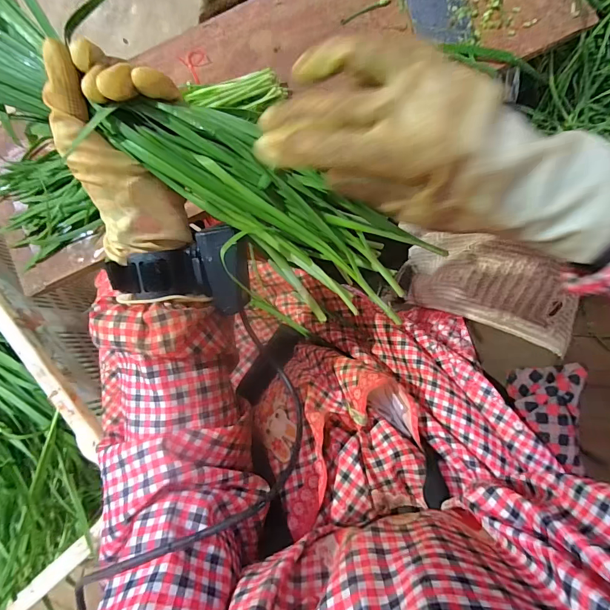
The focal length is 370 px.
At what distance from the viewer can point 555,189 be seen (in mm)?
182

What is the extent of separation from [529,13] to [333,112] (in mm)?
568

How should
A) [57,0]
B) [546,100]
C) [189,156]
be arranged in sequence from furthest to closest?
[57,0]
[546,100]
[189,156]

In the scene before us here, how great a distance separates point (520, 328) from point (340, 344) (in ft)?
0.625

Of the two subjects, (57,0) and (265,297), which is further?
(57,0)

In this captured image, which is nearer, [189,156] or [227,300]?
[189,156]

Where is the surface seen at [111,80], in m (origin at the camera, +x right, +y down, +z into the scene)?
(-0.119, -0.138, 0.225)

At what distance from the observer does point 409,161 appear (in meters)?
0.172

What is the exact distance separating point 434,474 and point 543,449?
0.112m

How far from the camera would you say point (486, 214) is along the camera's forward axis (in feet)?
0.623

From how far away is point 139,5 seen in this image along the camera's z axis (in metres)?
0.966

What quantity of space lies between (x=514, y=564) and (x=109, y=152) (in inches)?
13.92

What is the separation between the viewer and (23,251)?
0.539 meters

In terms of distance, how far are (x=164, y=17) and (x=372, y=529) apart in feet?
4.074

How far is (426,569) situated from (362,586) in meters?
0.033

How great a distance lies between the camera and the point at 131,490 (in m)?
0.247

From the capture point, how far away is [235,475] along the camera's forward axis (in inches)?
10.76

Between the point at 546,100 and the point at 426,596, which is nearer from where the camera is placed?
the point at 426,596

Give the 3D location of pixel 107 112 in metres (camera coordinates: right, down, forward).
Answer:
(-0.129, -0.126, 0.239)

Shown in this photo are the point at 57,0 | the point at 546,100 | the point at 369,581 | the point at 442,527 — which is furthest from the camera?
the point at 57,0

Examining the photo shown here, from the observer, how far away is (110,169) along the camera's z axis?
0.255 meters

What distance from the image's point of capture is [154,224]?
10.78 inches

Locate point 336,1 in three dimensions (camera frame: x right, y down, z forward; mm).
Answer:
(47, -455, 539)
